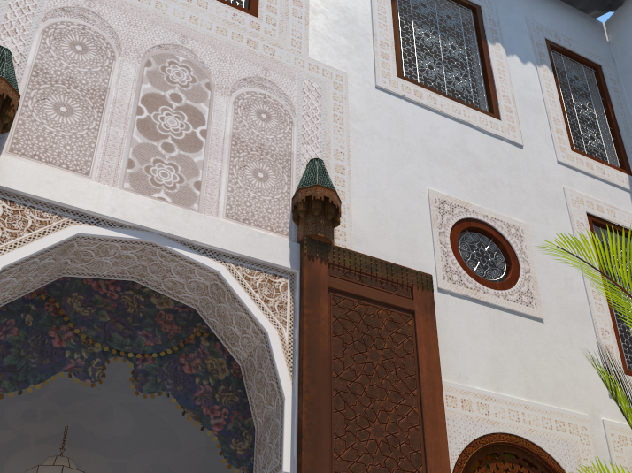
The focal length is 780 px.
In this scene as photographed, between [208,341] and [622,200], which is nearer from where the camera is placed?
[208,341]

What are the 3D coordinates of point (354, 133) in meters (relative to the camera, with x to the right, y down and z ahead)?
(0.18, -0.46, 3.55)

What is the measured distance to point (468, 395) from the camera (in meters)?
2.95

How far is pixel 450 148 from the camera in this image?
3828 millimetres

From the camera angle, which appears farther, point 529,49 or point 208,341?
point 529,49

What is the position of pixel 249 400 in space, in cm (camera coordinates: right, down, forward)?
(-25, 60, 281)

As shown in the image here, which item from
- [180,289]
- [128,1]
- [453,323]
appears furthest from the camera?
[128,1]

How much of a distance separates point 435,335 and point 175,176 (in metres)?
1.14

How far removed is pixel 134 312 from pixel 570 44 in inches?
138

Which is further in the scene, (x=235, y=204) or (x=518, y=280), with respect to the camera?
(x=518, y=280)

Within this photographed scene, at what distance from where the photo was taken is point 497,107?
4239mm

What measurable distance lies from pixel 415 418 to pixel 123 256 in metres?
1.17

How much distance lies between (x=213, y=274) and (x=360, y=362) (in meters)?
0.61

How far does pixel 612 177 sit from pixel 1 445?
3.75 metres

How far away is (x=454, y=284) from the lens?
328 centimetres

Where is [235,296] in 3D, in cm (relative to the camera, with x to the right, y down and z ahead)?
(-28, 21, 275)

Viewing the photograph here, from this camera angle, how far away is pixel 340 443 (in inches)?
98.3

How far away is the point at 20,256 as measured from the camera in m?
2.46

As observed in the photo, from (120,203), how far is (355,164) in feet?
3.67

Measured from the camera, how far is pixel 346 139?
350 cm

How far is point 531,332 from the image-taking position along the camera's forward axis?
333 cm

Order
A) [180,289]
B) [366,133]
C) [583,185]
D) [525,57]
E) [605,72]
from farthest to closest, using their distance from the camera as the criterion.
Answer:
[605,72] → [525,57] → [583,185] → [366,133] → [180,289]

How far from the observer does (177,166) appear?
117 inches
